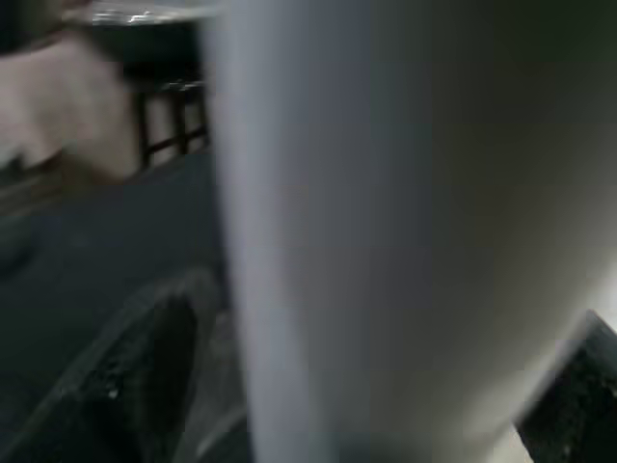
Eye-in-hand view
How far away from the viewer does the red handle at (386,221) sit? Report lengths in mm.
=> not in this picture
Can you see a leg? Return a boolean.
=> true
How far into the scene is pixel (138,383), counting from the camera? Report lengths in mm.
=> 65 millimetres
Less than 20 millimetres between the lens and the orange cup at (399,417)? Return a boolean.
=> not in the image
